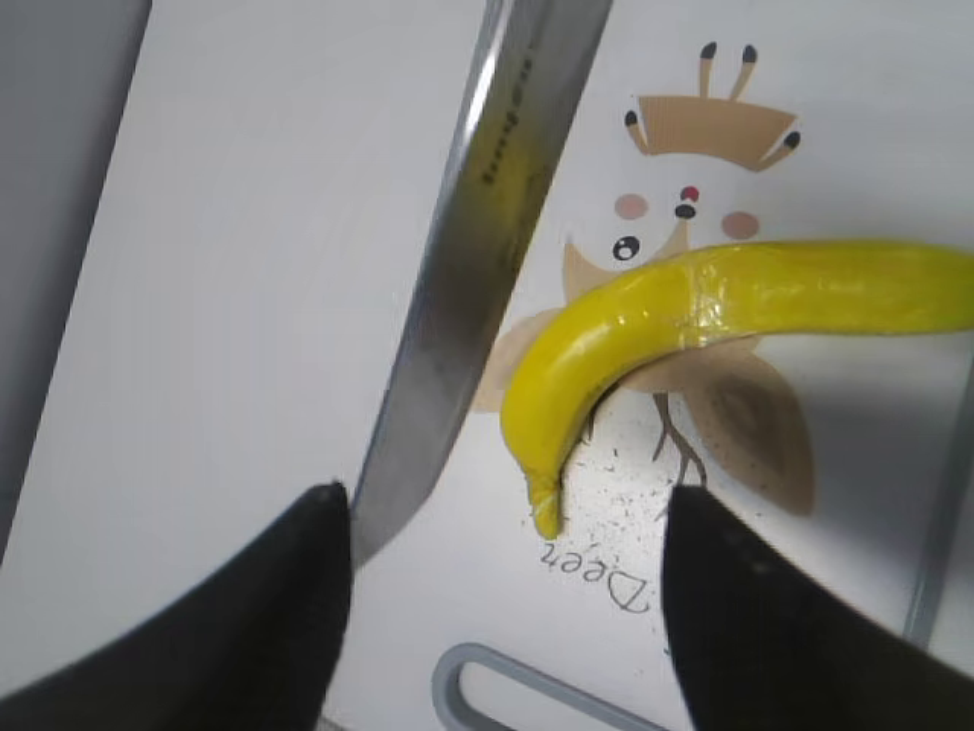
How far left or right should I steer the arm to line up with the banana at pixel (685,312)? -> right 6.6cm
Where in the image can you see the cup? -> I can't see the cup here.
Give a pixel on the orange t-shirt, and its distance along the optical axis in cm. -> I don't see an orange t-shirt.
